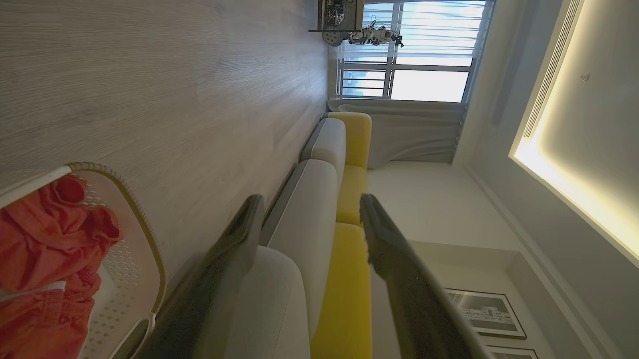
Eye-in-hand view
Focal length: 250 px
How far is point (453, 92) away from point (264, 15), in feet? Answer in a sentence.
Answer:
In the real scene, point (453, 92) and point (264, 15) are separated by 11.4 feet, point to point.
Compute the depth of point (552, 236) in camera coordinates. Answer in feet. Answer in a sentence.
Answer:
Point (552, 236) lies at roughly 7.6 feet from the camera.
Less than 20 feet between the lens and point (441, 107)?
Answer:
Yep.
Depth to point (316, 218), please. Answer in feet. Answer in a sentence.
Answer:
The camera depth at point (316, 218) is 4.2 feet.
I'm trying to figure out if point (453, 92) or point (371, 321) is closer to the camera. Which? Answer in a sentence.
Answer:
Out of point (453, 92) and point (371, 321), closest to the camera is point (371, 321).
